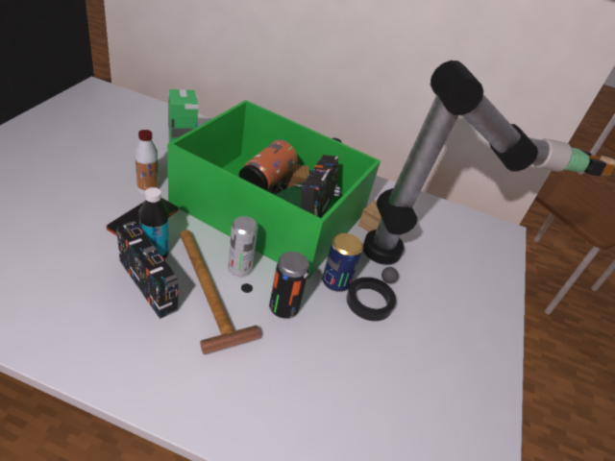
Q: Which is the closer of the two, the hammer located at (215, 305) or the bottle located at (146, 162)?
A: The hammer.
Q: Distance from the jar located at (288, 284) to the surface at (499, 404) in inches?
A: Around 18.2 inches.
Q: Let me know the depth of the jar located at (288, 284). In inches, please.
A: Around 37.3 inches.
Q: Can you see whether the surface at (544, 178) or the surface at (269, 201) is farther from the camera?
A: The surface at (544, 178).
